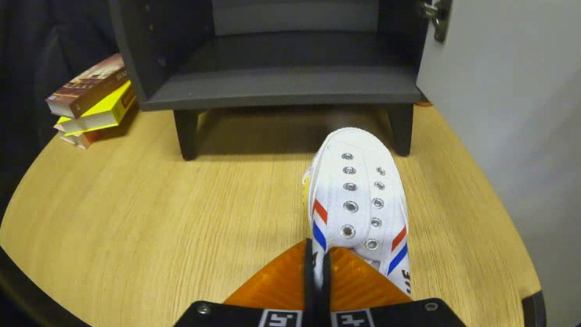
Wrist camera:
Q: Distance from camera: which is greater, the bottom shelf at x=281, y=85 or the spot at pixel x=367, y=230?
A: bottom shelf at x=281, y=85
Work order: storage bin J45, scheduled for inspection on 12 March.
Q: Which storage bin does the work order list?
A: Bin J45
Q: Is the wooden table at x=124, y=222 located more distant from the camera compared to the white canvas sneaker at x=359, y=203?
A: yes
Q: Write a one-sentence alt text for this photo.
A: A robot gripper with orange fingers reaches across a round wooden tabletop toward a dark open cabinet, with a few books off to the left.
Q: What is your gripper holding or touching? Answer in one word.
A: Shoe
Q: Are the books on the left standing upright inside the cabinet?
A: No, they are lying in a stack outside the cabinet.
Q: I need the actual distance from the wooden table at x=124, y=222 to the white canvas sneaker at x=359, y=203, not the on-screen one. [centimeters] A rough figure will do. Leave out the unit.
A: 30
